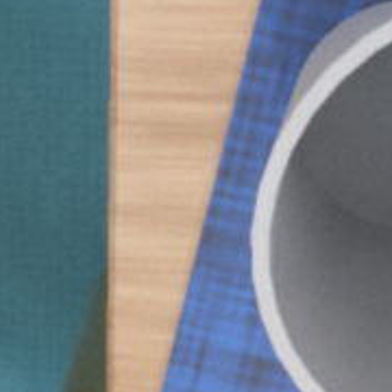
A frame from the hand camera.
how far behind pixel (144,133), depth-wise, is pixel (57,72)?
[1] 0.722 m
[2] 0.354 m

1

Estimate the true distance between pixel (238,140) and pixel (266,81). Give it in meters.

0.017 m

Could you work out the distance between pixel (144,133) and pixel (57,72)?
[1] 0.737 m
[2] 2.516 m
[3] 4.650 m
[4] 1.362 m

1

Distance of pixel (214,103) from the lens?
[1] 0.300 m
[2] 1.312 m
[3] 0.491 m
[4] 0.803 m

1

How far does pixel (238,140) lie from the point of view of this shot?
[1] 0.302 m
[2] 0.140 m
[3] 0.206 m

1

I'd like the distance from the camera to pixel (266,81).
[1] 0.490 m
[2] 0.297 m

2

